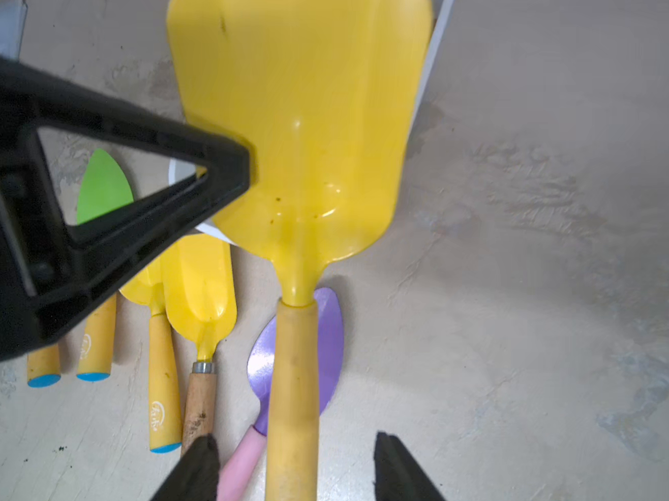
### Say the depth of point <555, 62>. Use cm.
about 29.0 cm

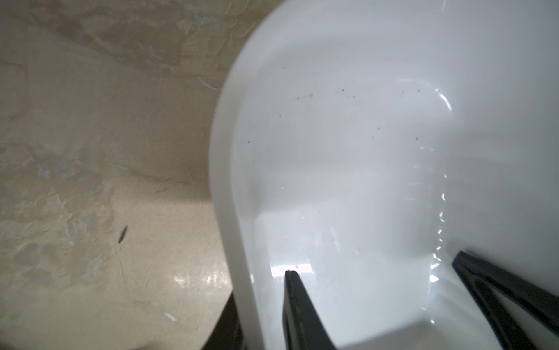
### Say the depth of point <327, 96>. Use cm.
about 11.3 cm

